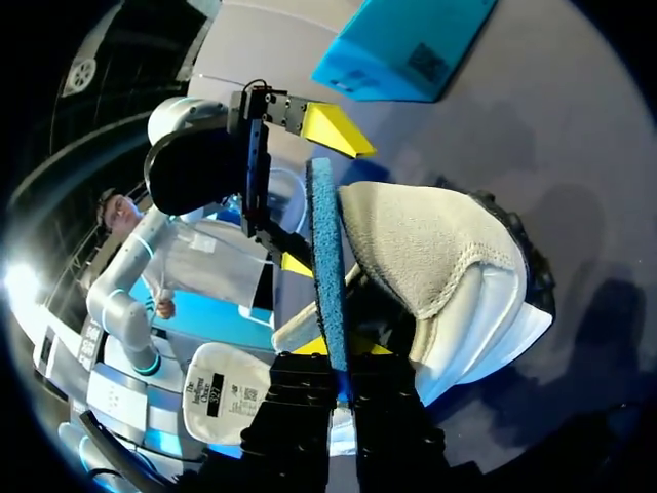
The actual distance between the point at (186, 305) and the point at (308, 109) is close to 272 centimeters.
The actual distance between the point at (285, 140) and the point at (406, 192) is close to 185 centimeters.
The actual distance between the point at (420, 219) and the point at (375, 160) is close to 28 centimeters.
